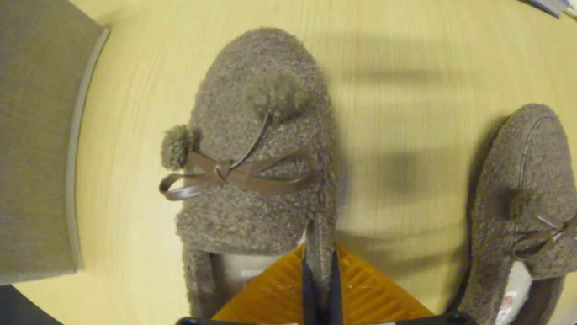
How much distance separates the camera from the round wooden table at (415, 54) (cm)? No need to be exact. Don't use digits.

Nineteen centimetres

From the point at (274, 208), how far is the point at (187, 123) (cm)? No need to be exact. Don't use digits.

Eleven centimetres

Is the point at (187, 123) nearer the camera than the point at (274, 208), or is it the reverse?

The point at (274, 208)

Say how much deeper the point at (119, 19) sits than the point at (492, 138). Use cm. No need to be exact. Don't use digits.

Six centimetres

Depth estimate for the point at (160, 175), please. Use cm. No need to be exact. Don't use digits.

Nineteen centimetres

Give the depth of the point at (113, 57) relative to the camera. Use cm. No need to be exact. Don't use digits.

Twenty-two centimetres

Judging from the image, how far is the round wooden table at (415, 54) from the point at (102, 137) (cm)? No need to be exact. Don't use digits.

Twenty-eight centimetres

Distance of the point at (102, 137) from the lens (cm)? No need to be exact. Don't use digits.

Twenty centimetres

